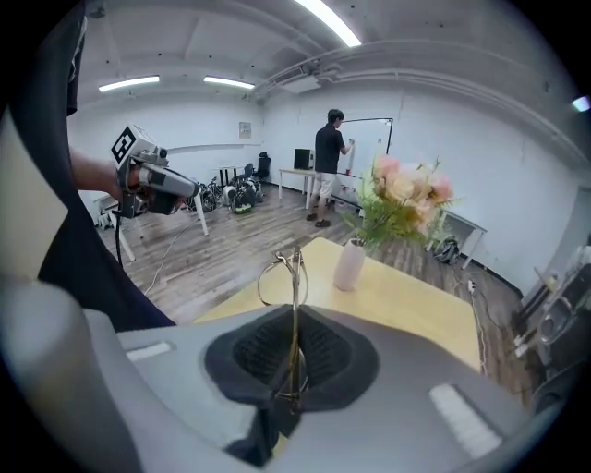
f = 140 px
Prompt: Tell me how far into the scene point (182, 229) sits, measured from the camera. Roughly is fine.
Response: 196 cm.

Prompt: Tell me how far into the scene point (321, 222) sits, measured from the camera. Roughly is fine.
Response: 230 cm.

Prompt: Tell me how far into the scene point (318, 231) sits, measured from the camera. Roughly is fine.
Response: 220 cm.

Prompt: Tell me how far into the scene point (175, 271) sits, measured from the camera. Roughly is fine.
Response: 122 cm.

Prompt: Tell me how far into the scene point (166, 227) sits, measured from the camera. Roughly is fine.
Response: 197 cm.

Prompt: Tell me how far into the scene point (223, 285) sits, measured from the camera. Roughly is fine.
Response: 117 cm.

